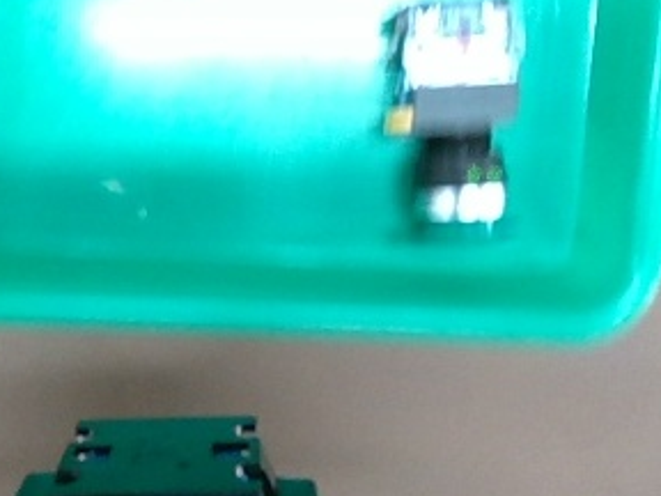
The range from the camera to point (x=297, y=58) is 291 millimeters.
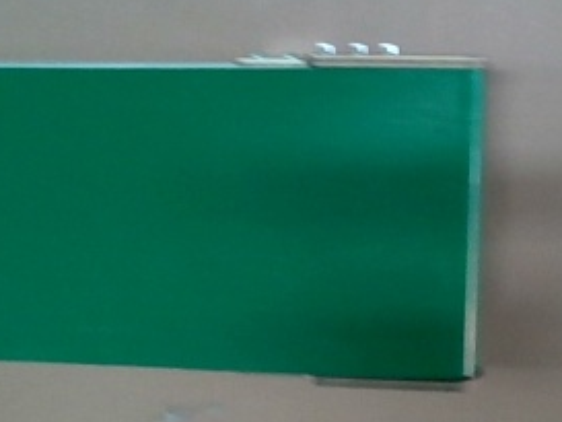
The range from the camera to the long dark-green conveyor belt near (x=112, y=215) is 399 millimeters.
